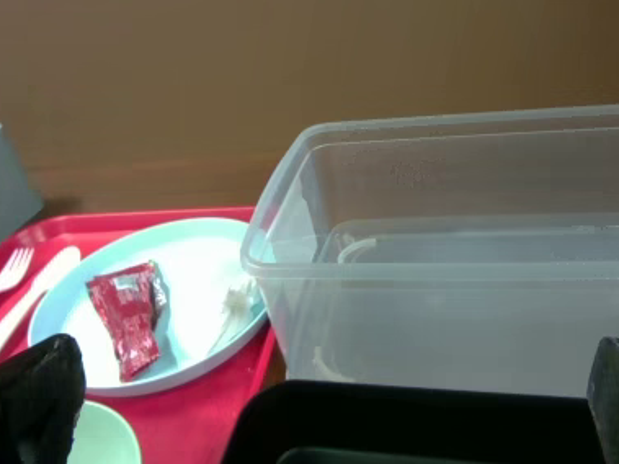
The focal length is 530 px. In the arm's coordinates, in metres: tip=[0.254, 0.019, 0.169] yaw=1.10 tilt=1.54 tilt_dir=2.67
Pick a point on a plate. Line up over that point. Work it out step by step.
Plate: pixel (190, 245)
Going straight down, the gripper lands: below the picture
Error right in the picture ≈ -0.149 m
Error up in the picture ≈ 0.308 m
Picture right, in the arm's axes = (cos(yaw), sin(yaw)) = (cos(1.10), sin(1.10)) = (0.454, 0.891)
Picture up, in the arm's axes = (-sin(yaw), cos(yaw)) = (-0.891, 0.454)
Move = error right * picture right + error up * picture up = -0.149 * (0.454, 0.891) + 0.308 * (-0.891, 0.454) = (-0.342, 0.007) m
Target = tip + move = (0.254, 0.019) + (-0.342, 0.007) = (-0.088, 0.026) m
Distance to move = sqrt((-0.342)^2 + 0.007^2) = 0.342 m
Already lined up (within 0.02 m)? 0.342 >= 0.02, so no
